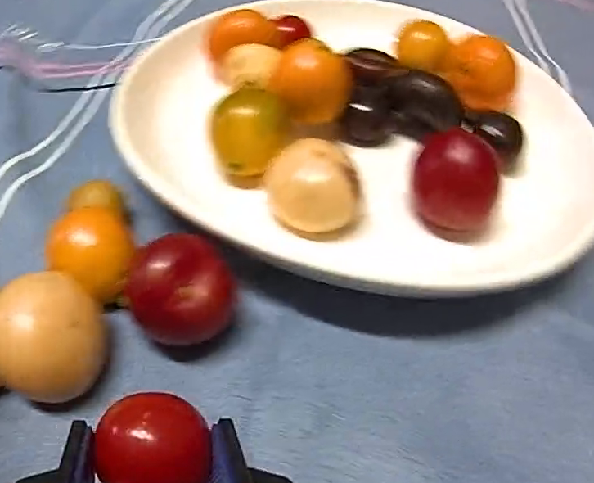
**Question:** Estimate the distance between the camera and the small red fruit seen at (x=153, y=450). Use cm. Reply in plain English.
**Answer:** It's 9.9cm away.

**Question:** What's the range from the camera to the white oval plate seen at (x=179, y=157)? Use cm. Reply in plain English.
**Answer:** It's about 23.3cm away.

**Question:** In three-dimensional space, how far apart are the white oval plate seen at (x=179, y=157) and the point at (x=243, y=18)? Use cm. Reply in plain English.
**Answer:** That's roughly 9.7cm.

